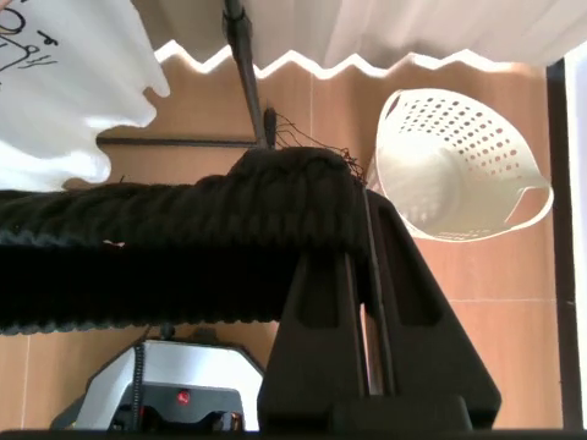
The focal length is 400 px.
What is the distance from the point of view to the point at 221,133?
1.320 metres

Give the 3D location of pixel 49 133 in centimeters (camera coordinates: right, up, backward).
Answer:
(-46.0, 16.3, -78.4)

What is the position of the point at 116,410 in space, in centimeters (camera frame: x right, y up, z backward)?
(-42.2, -45.9, -97.9)

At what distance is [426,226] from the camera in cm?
126.1

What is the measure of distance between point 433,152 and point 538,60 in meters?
0.483

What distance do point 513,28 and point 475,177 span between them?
443mm

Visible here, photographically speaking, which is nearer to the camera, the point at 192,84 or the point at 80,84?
the point at 80,84

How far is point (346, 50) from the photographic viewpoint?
1.262 meters

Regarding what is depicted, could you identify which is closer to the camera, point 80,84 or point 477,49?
point 80,84

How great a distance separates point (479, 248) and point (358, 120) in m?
0.605

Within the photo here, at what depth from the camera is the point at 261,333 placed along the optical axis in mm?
1235

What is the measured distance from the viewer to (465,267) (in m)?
1.305

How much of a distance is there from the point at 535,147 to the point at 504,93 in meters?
0.222

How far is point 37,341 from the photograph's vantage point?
1.229m

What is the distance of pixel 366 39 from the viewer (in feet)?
3.931

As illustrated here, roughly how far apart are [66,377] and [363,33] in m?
1.361

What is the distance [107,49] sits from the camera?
739mm

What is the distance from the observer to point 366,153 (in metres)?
1.331

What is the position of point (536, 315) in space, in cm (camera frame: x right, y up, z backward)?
(83.9, -33.2, -129.6)

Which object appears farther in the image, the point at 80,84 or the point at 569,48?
the point at 569,48

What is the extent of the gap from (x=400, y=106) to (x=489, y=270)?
2.188ft
